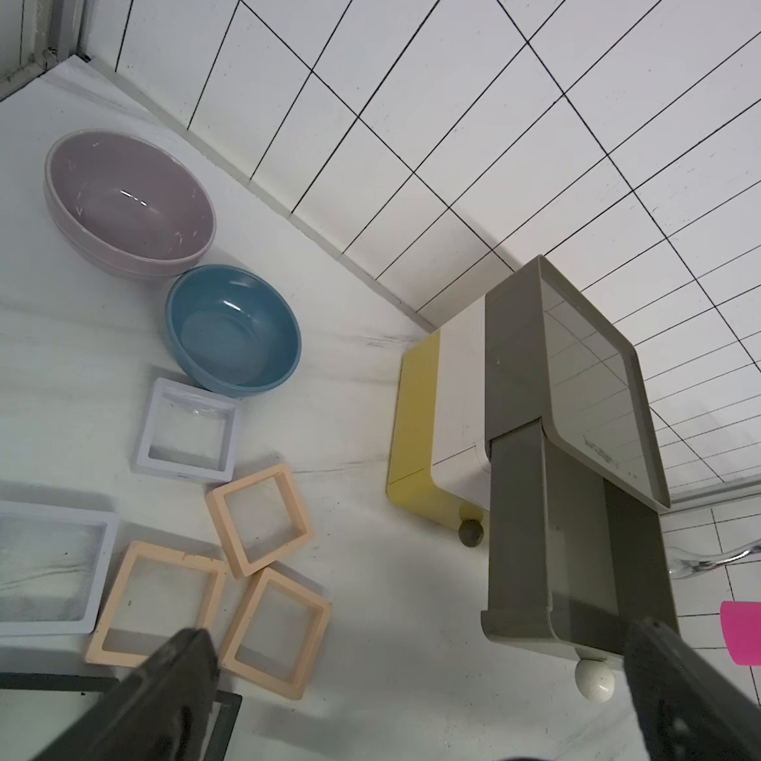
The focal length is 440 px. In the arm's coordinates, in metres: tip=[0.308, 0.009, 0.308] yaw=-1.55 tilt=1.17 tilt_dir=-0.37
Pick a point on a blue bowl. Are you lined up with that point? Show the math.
Blue bowl: at (232, 327)
Going straight down, the gripper lands at: (105, 667)
Gap right in the image ~ 0.026 m
Gap up in the image ~ 0.269 m
Image right, in the arm's axes = (cos(yaw), sin(yaw)) = (cos(-1.55), sin(-1.55)) = (0.021, -1.000)
Image up, in the arm's axes = (-sin(yaw), cos(yaw)) = (1.000, 0.021)
Move = gap right * image right + gap up * image up = 0.026 * (0.021, -1.000) + 0.269 * (1.000, 0.021) = (0.270, -0.020) m
New position = tip + move = (0.308, 0.009) + (0.270, -0.020) = (0.578, -0.011) m
Length of the move = sqrt(0.270**2 + (-0.020)**2) = 0.271 m
Lined up (within 0.02 m)? 0.271 >= 0.02, so no
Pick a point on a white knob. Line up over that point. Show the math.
White knob: at (592, 673)
Going straight down, the gripper lands at: (105, 667)
Gap right in the image ~ 0.305 m
Gap up in the image ~ -0.002 m
Image right, in the arm's axes = (cos(yaw), sin(yaw)) = (cos(-1.55), sin(-1.55)) = (0.021, -1.000)
Image up, in the arm's axes = (-sin(yaw), cos(yaw)) = (1.000, 0.021)
Move = gap right * image right + gap up * image up = 0.305 * (0.021, -1.000) + (-0.002) * (1.000, 0.021) = (0.004, -0.305) m
New position = tip + move = (0.308, 0.009) + (0.004, -0.305) = (0.312, -0.296) m
Length of the move = sqrt(0.004**2 + (-0.305)**2) = 0.305 m
Lined up before the move (within 0.02 m)? 0.305 >= 0.02, so no
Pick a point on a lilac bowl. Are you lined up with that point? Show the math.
Lilac bowl: at (127, 202)
Going straight down, the gripper lands at: (105, 667)
Gap right in the image ~ -0.089 m, after correcting for the viewing angle (in raw pixels, the point is right of the landing spot)
Gap up in the image ~ 0.336 m
Image right, in the arm's axes = (cos(yaw), sin(yaw)) = (cos(-1.55), sin(-1.55)) = (0.021, -1.000)
Image up, in the arm's axes = (-sin(yaw), cos(yaw)) = (1.000, 0.021)
Move = gap right * image right + gap up * image up = -0.089 * (0.021, -1.000) + 0.336 * (1.000, 0.021) = (0.334, 0.096) m
New position = tip + move = (0.308, 0.009) + (0.334, 0.096) = (0.642, 0.105) m
Length of the move = sqrt(0.334**2 + 0.096**2) = 0.348 m
Lined up (within 0.02 m)? 0.348 >= 0.02, so no
